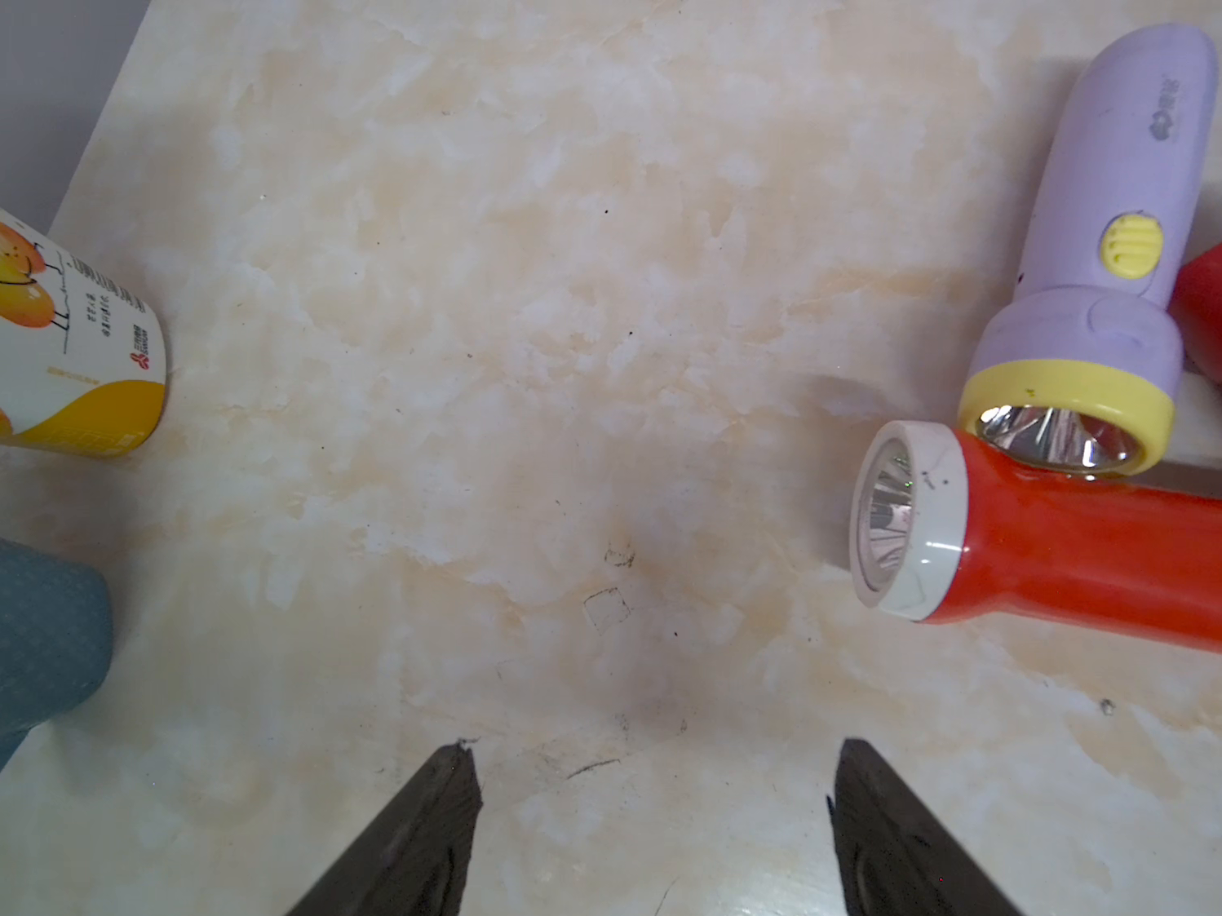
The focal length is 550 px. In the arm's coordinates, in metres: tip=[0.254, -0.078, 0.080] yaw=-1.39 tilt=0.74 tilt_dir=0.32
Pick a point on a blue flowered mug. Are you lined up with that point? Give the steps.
Blue flowered mug: at (15, 643)
Spot straight below the gripper: (673, 718)
Offset right in the image ≈ -0.193 m
Offset up in the image ≈ 0.021 m
Image right, in the arm's axes = (cos(yaw), sin(yaw)) = (cos(-1.39), sin(-1.39)) = (0.180, -0.984)
Image up, in the arm's axes = (-sin(yaw), cos(yaw)) = (0.984, 0.180)
Move = offset right × image right + offset up × image up = -0.193 × (0.180, -0.984) + 0.021 × (0.984, 0.180) = (-0.014, 0.194) m
New position = tip + move = (0.254, -0.078) + (-0.014, 0.194) = (0.240, 0.116) m
Length of the move = √((-0.014)² + 0.194²) = 0.195 m
Lined up (within 0.02 m)? 0.195 ≥ 0.02, so no
